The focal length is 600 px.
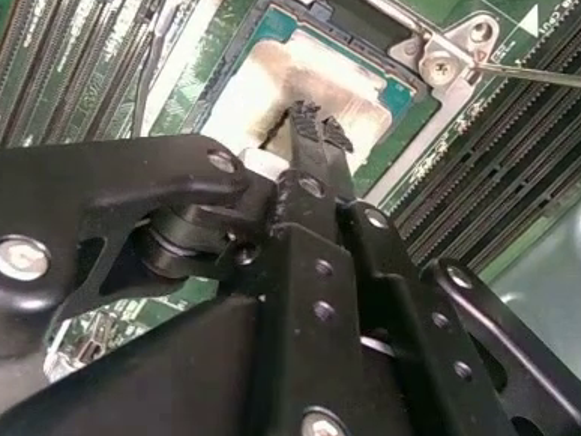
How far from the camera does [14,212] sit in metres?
0.073

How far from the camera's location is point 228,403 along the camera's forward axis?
6.9 centimetres

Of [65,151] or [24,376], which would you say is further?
[65,151]

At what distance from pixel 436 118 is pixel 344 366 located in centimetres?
10.6

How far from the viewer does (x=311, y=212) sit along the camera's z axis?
113 mm

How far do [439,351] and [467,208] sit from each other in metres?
0.102

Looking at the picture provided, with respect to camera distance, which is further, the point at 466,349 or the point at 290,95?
the point at 290,95

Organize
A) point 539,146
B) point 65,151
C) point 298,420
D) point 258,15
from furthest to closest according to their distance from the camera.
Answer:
point 539,146, point 258,15, point 65,151, point 298,420

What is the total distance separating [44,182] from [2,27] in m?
0.085

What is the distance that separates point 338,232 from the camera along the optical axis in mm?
120

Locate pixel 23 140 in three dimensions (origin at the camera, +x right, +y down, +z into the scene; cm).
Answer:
(-7.7, -2.2, 16.7)

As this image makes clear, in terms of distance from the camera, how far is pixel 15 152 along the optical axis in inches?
3.25

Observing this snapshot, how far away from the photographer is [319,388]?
0.069 metres

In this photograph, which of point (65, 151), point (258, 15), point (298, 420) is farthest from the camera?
point (258, 15)

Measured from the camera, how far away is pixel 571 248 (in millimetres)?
185

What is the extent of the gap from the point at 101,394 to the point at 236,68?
0.107m

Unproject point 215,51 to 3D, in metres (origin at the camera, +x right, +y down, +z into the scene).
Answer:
(-0.020, -0.044, 0.154)

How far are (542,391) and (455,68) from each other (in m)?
0.081

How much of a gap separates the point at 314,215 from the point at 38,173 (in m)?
0.051

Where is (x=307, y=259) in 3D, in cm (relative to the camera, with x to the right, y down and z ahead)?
(0.2, 0.6, 9.2)

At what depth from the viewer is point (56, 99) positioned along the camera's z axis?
160mm

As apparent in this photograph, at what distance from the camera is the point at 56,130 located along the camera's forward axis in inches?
6.53

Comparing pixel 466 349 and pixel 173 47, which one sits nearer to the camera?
pixel 466 349
